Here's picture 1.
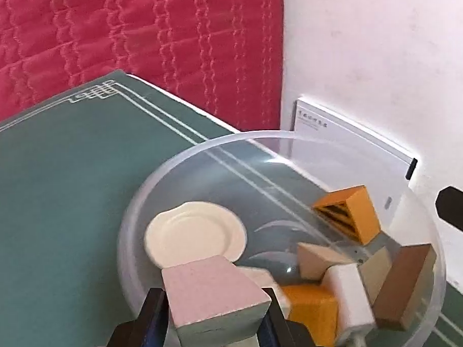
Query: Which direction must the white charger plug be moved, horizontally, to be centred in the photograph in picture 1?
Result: Left.
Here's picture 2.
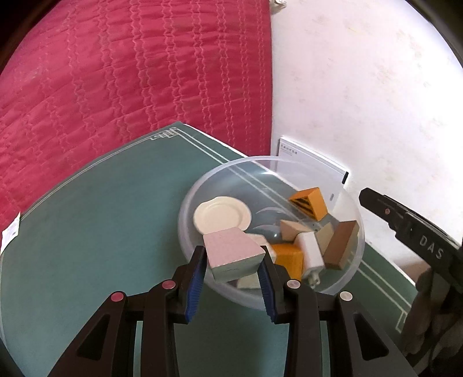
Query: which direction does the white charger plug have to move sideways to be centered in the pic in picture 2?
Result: Left.
